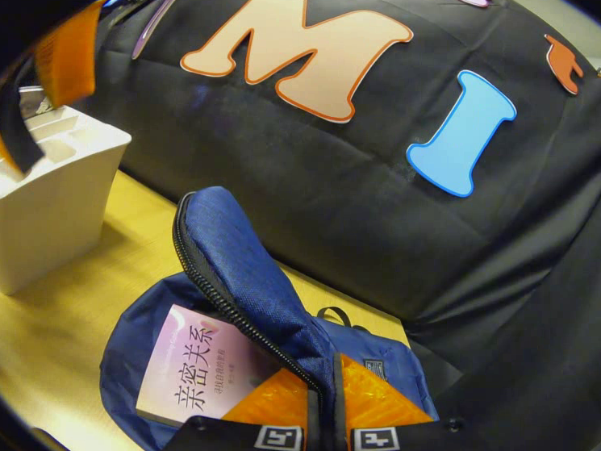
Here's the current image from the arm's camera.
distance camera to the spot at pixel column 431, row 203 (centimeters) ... 45.3
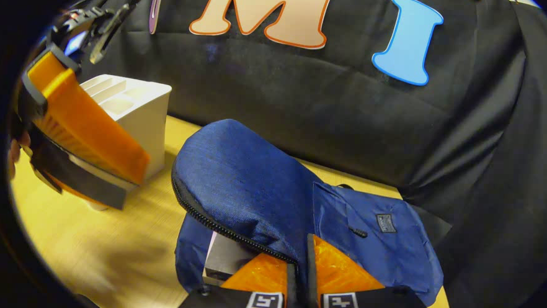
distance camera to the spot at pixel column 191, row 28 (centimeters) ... 42.7
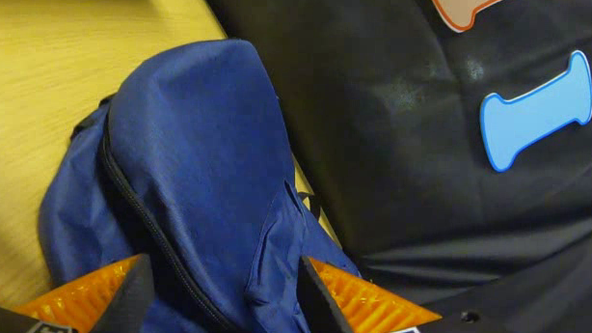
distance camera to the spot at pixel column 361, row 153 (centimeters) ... 52.6
